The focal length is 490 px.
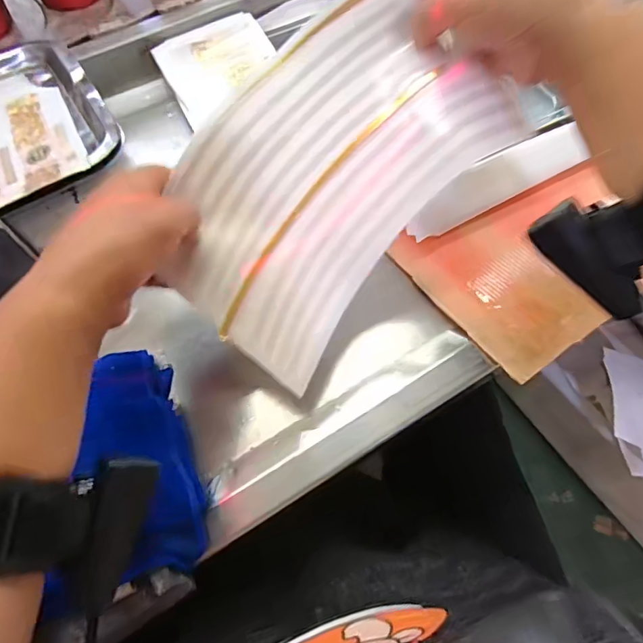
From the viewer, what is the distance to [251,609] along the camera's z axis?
1.064 feet

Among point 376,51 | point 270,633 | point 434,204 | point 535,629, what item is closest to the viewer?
point 535,629

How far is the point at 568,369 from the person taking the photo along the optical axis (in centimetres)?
77.0

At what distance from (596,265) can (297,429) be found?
215 mm

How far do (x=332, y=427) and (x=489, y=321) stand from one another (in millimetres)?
140

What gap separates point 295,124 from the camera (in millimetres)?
346

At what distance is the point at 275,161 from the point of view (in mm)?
347

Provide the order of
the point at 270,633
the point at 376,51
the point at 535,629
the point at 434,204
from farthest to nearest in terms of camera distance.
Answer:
the point at 434,204
the point at 376,51
the point at 270,633
the point at 535,629

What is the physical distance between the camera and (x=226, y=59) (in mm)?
494

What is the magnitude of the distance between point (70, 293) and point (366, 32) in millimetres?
256

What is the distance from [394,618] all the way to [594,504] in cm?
86.1

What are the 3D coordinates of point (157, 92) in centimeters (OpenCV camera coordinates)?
(-18.3, -25.8, 53.9)

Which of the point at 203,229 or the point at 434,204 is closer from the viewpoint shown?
the point at 203,229

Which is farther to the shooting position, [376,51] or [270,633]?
[376,51]

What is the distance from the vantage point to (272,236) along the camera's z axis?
344mm

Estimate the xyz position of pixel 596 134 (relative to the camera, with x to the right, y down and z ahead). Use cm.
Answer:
(15.0, -10.2, 25.7)

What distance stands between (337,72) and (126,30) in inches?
11.58

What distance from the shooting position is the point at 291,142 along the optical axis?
1.137 feet

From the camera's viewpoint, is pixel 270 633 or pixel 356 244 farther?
pixel 356 244

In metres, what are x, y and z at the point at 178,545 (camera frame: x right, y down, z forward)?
(-0.081, 0.127, 0.287)

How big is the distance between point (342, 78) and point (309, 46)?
31mm

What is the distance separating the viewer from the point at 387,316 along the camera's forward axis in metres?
0.43

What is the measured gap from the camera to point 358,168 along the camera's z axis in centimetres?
34.6
